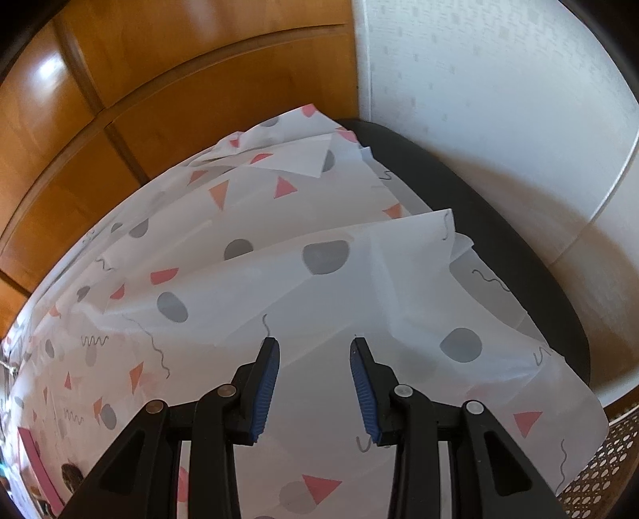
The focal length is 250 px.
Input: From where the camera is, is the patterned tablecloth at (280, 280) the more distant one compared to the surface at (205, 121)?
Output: No
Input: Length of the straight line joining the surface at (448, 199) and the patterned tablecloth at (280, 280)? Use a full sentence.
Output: Taking depth into account, the surface at (448, 199) and the patterned tablecloth at (280, 280) are 21.3 cm apart.
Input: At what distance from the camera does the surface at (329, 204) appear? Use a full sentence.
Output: Along the camera's viewing axis, the surface at (329, 204) is 24.4 cm out.
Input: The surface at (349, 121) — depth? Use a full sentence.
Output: The surface at (349, 121) is at a depth of 36.1 cm.
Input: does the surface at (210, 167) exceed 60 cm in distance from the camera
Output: No
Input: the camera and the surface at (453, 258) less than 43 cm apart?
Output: Yes
